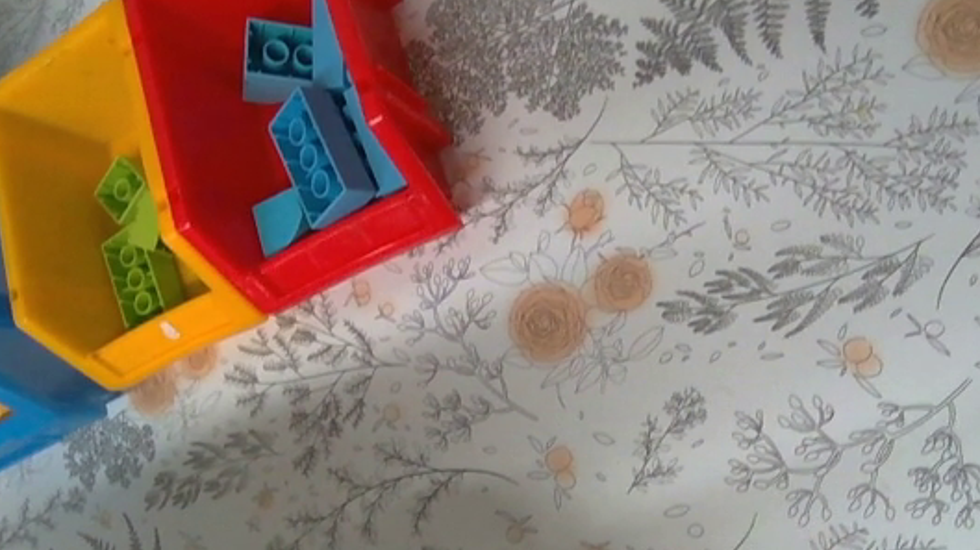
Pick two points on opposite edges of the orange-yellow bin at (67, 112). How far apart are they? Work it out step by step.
Actual size ≈ 18.3 cm
Edge pixels: (24, 65), (162, 367)
Size in pixels = sqrt((162 - 24)^2 + (367 - 65)^2) = 332 px
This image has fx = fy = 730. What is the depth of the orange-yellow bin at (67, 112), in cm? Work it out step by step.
Depth = focal length * actual size / size in pixels = 730 * 18.3 / 332 = 40.2 cm
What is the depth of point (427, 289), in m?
0.378
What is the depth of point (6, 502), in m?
0.492
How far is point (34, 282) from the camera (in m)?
0.393
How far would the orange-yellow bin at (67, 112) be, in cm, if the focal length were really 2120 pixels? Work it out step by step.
Depth = focal length * actual size / size in pixels = 2120 * 18.3 / 332 = 116.9 cm
